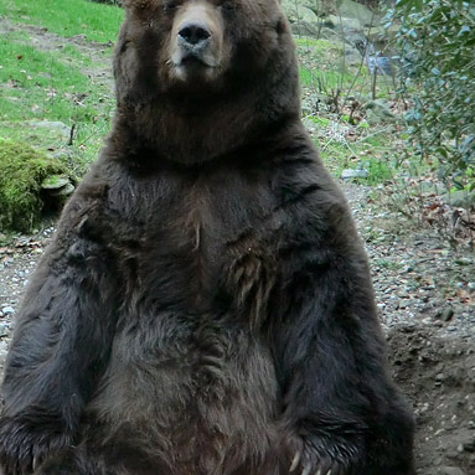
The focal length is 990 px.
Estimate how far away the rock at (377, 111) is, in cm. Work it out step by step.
Endpoints: (367, 101), (394, 121)
Physical span ≈ 36.9 cm
Span in the image = √((394 − 367)² + (121 − 101)²) = 34 px
Depth = focal length × physical span ÷ span in the image = 990 × 36.9 ÷ 34 = 1074.4 cm
